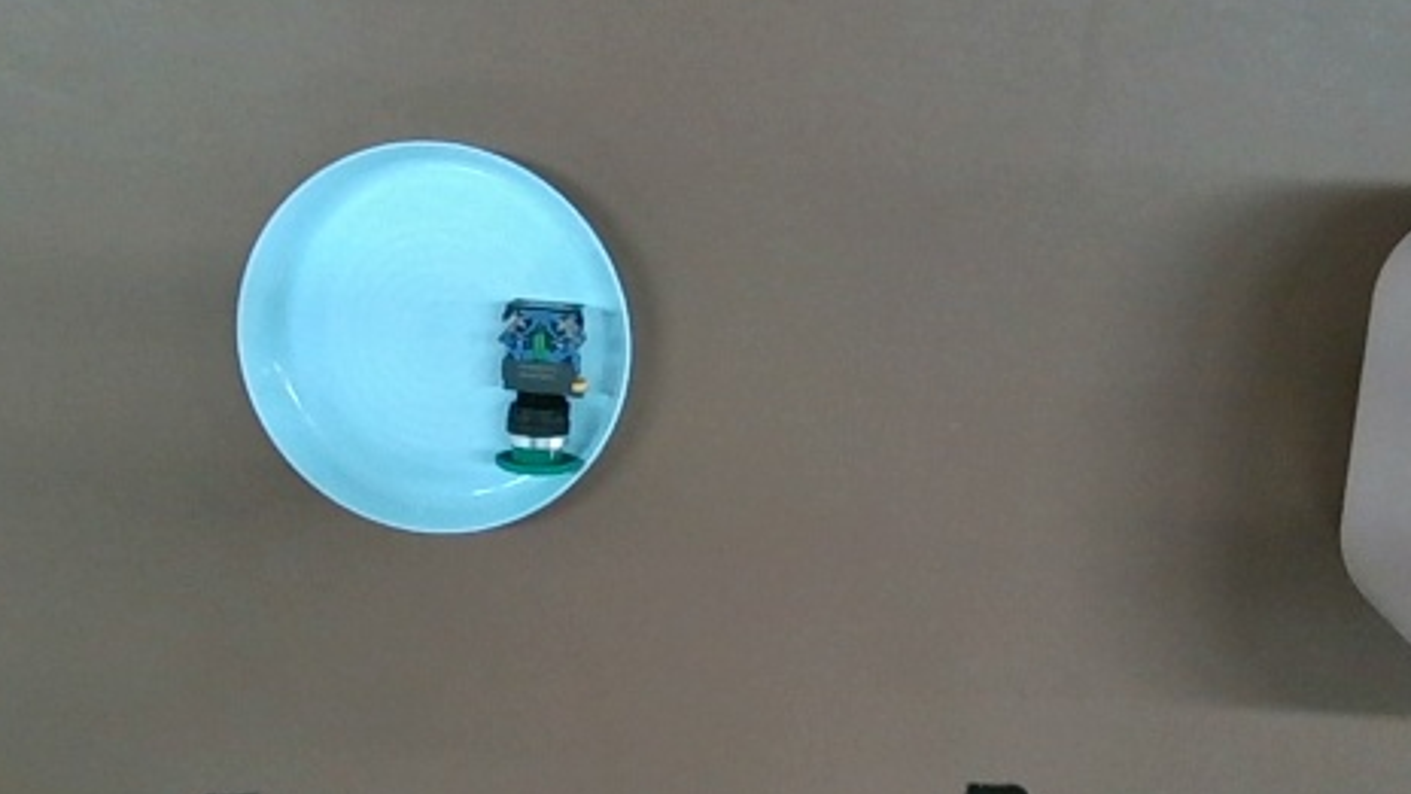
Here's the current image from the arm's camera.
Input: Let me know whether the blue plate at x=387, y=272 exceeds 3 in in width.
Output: Yes.
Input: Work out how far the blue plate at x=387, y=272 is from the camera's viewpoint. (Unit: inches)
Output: Maybe 22.0 in.
